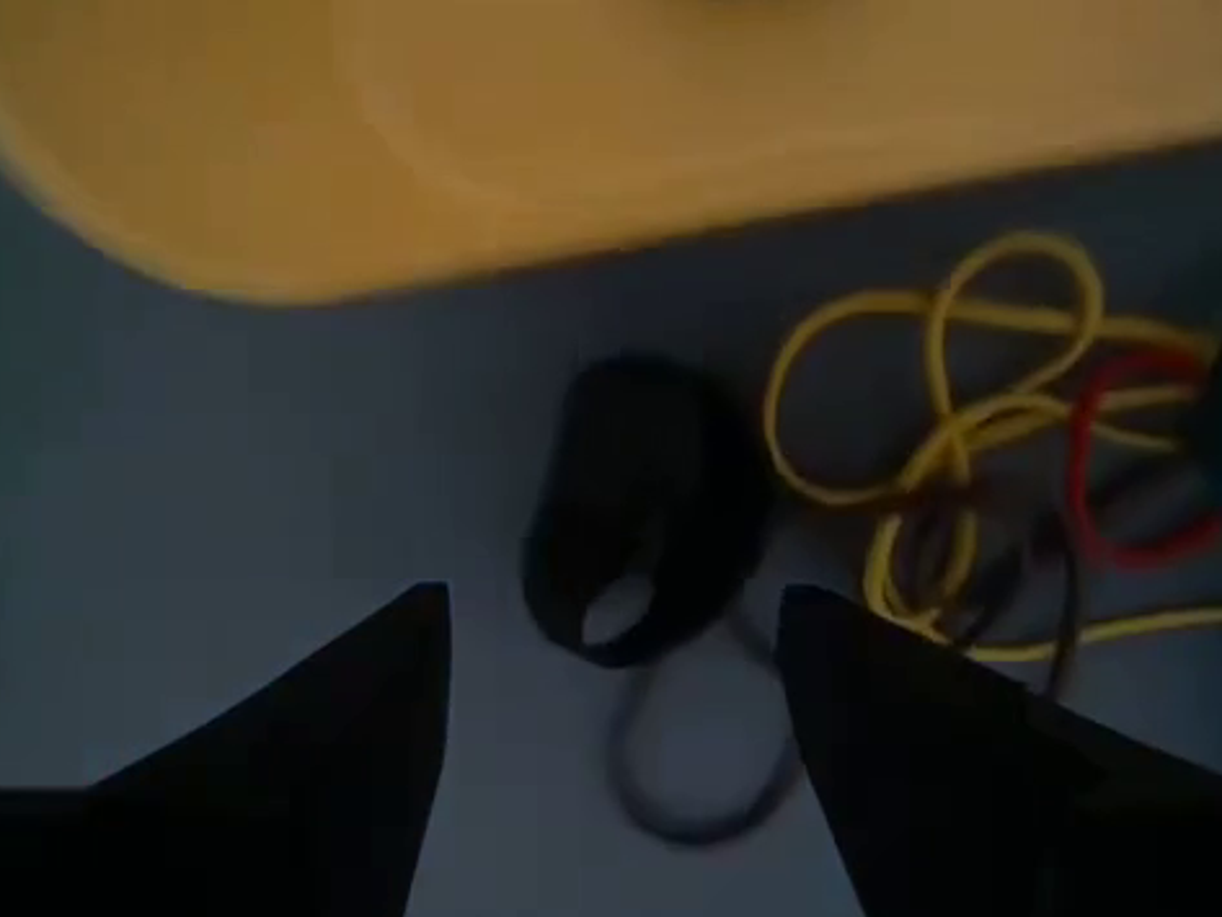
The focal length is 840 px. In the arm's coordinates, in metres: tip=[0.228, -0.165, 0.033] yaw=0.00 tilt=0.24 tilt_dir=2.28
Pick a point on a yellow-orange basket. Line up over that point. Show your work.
Yellow-orange basket: pixel (564, 117)
Spot straight below the gripper: (639, 538)
Error right in the picture ~ -0.014 m
Error up in the picture ~ 0.070 m
Picture right, in the arm's axes = (cos(yaw), sin(yaw)) = (cos(0.00), sin(0.00)) = (1.000, 0.000)
Picture up, in the arm's axes = (-sin(yaw), cos(yaw)) = (0.000, 1.000)
Move = error right * picture right + error up * picture up = -0.014 * (1.000, 0.000) + 0.070 * (0.000, 1.000) = (-0.014, 0.070) m
Goal = tip + move = (0.228, -0.165) + (-0.014, 0.070) = (0.214, -0.095) m
Length of the move = sqrt((-0.014)**2 + 0.070**2) = 0.071 m
Already lined up (within 0.02 m)? 0.071 >= 0.02, so no
